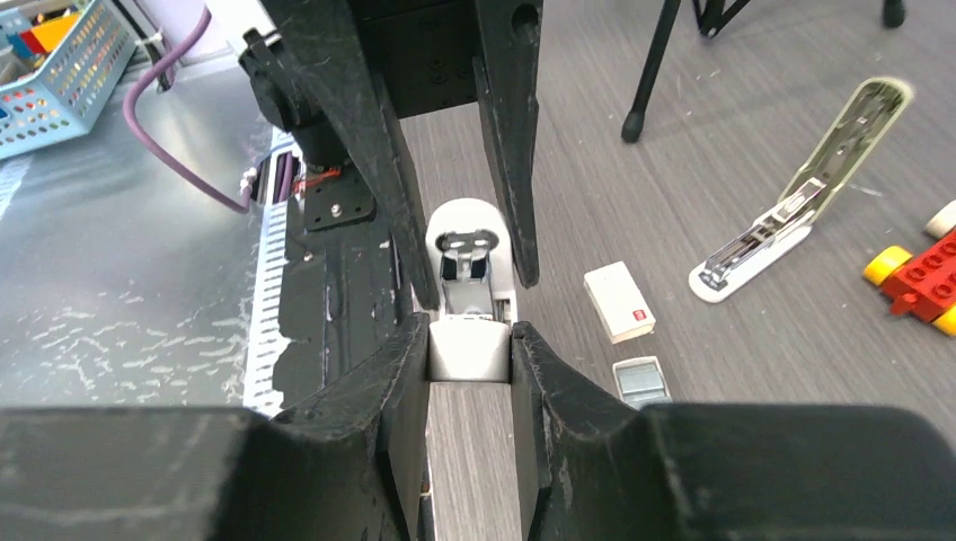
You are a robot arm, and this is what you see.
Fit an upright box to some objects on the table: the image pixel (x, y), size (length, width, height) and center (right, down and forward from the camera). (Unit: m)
- small white box: [625, 313], [0.055, 0.034, 0.016], [0.102, 0.025, 0.356] m

